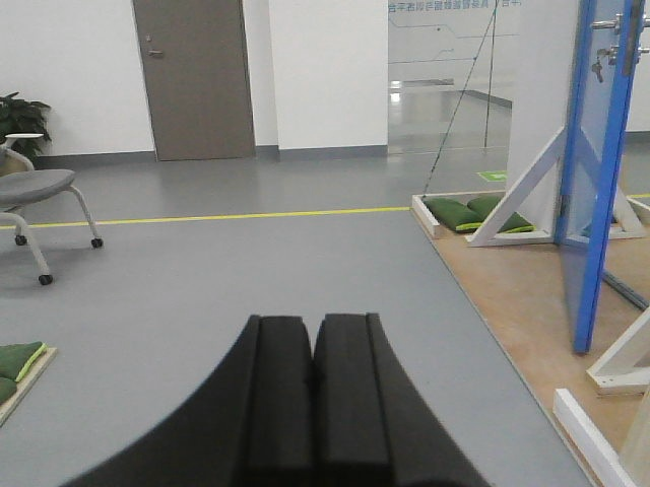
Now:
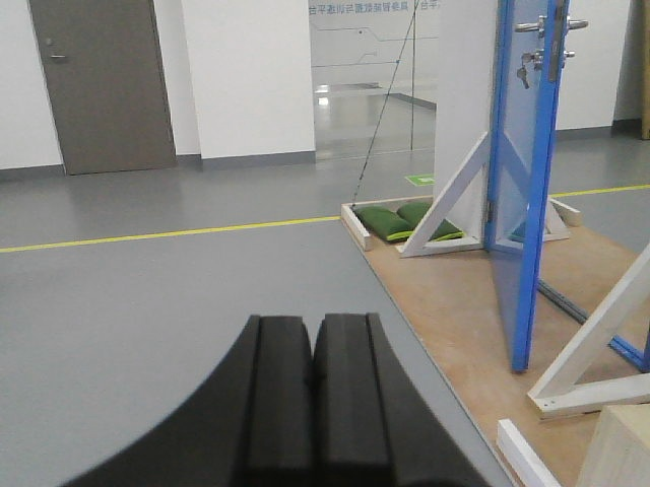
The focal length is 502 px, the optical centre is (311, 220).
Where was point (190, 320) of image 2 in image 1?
[270, 289]
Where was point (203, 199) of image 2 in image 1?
[280, 186]
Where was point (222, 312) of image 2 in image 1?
[299, 285]
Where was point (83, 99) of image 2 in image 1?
[175, 92]
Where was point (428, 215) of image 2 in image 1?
[498, 207]
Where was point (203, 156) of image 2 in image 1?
[280, 147]
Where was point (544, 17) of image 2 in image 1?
[620, 15]
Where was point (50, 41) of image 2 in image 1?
[149, 37]
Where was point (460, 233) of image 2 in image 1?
[531, 227]
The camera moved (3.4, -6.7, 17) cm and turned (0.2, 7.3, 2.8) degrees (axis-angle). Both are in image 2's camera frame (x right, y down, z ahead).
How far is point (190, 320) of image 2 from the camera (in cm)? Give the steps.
Same point in image 1: (270, 289)
Lens distortion: small
Corrected for the turn = (270, 289) rotated by (-0.2, -7.3, -2.8) degrees = (208, 296)
Shift in y = 296 - 320 = -24 px
Pixels from centre = 296 - 220 = 76 px
Depth = (focal length · move down - pixels from centre · move ahead) / shift = (502 · (-6.7) - 76 · 17) / (-24) = (-3363.4 - 1292) / (-24) = -4655.4 / (-24) = 194.0 cm
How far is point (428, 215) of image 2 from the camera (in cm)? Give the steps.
Same point in image 1: (498, 207)
Lens distortion: small
Corrected for the turn = (498, 207) rotated by (-0.2, -7.3, -2.8) degrees = (427, 202)
Shift in y = 202 - 215 = -13 px
Pixels from centre = 202 - 220 = -18 px
Depth = (focal length · move down - pixels from centre · move ahead) / shift = (502 · (-6.7) - (-18) · 17) / (-13) = (-3363.4 - (-306)) / (-13) = -3057.4 / (-13) = 235.2 cm
